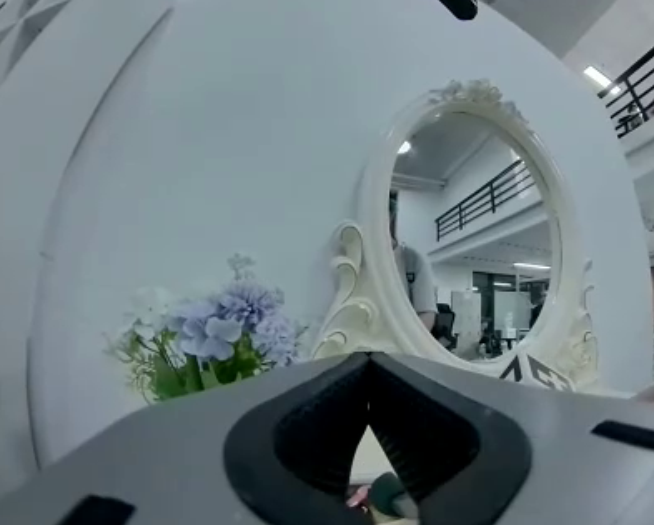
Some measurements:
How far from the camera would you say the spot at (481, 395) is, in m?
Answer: Roughly 0.07 metres.
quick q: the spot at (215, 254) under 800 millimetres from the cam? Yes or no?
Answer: Yes
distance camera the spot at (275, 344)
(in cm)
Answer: Roughly 24 centimetres.
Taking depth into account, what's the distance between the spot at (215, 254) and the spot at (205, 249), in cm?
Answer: I get 2 centimetres.
